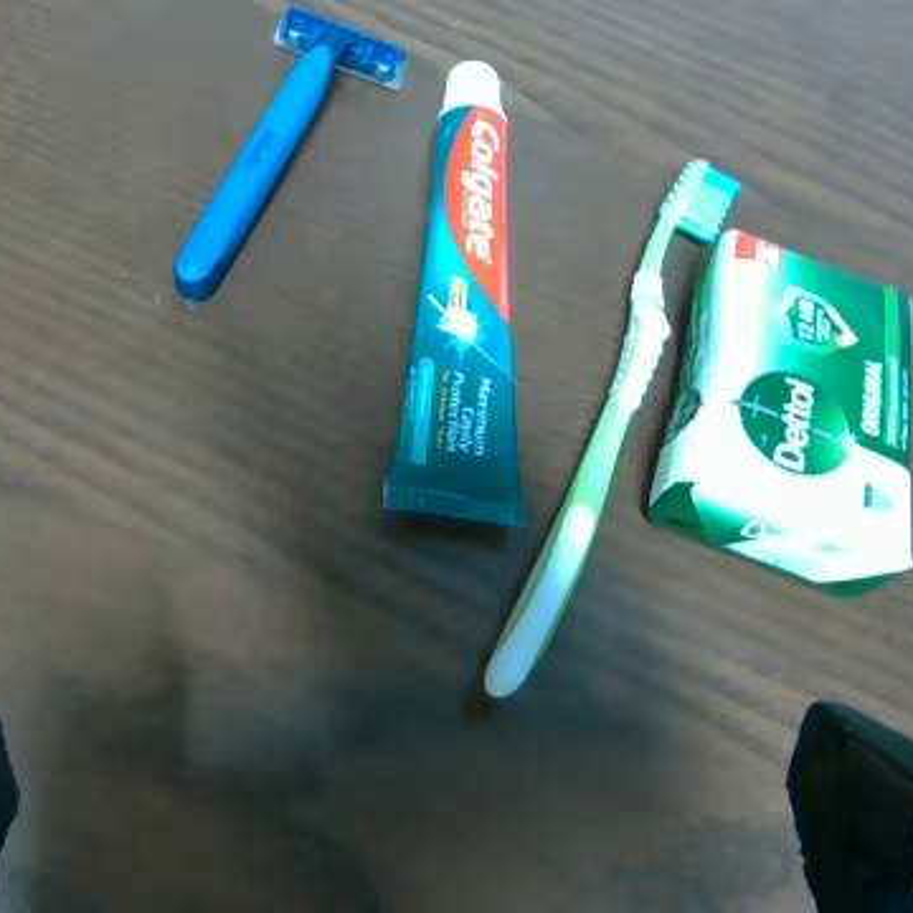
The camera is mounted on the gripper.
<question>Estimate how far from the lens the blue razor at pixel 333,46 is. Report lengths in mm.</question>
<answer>256</answer>
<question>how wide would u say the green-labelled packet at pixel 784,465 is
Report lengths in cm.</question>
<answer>5.4</answer>
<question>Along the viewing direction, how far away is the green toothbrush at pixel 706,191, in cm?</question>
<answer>25.4</answer>
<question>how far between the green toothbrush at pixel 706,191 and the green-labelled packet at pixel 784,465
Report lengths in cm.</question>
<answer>10.8</answer>
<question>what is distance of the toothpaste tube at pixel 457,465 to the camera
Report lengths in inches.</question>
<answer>7.7</answer>
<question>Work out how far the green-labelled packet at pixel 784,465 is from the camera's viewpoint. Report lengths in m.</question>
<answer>0.187</answer>
